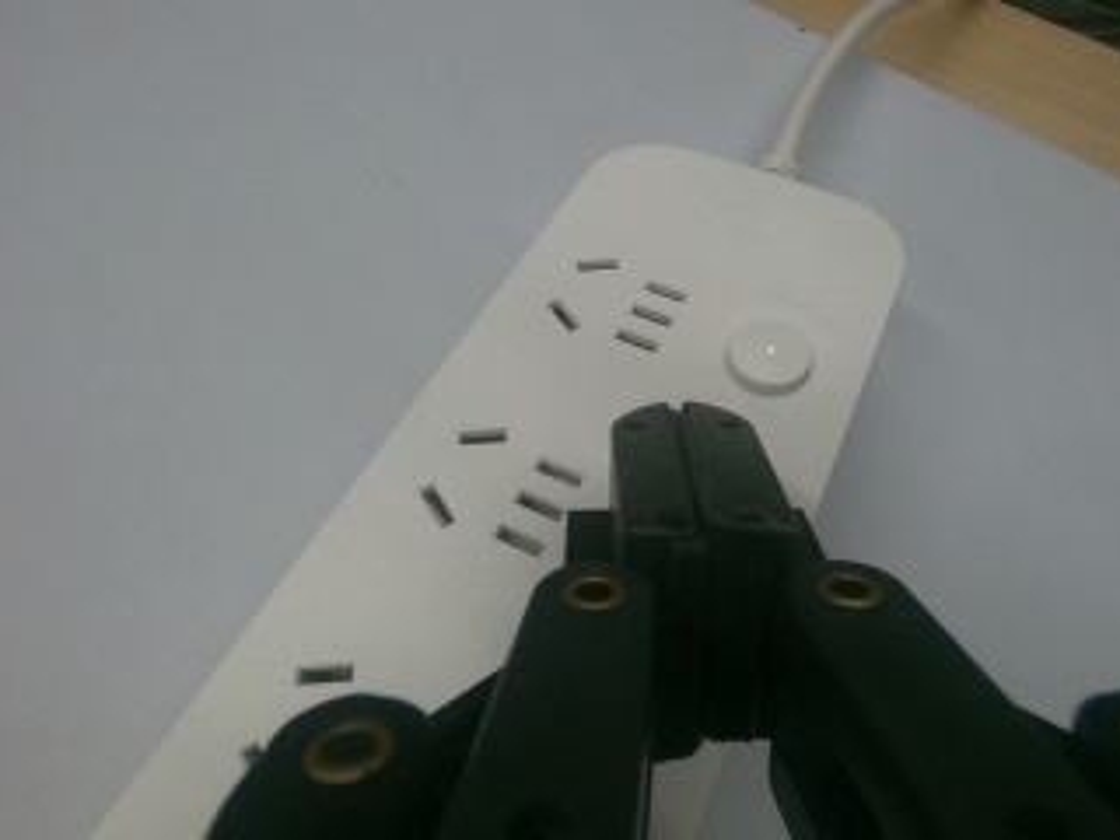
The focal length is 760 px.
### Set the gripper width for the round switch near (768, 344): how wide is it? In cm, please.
1.4 cm

